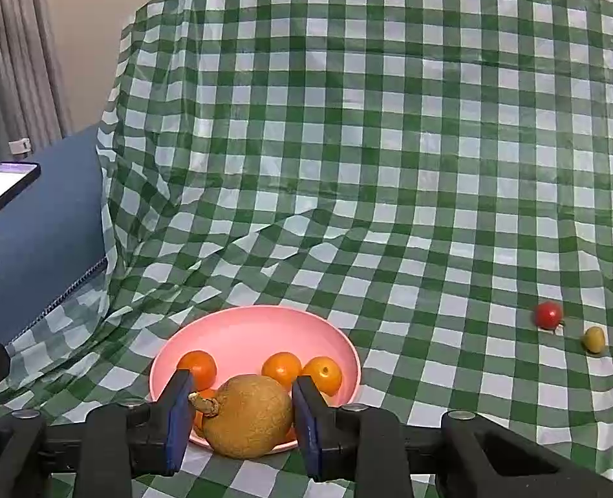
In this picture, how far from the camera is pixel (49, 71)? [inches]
Close to 40.5in.
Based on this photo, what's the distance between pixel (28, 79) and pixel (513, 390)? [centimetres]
Roughly 114.2cm.
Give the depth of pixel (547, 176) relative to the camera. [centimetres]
Estimated at 65.1cm.
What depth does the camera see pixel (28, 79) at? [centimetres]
Approximately 95.7cm.
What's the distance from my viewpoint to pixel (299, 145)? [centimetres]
Depth: 74.7cm.
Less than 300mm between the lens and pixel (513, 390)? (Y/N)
N
